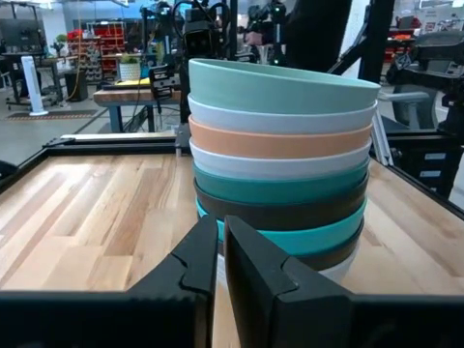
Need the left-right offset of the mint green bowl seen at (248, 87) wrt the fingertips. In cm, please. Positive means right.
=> 2.3
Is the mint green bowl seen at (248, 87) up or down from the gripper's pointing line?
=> up
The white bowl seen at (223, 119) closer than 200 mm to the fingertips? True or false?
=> true
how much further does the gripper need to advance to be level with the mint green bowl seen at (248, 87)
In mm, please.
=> 111
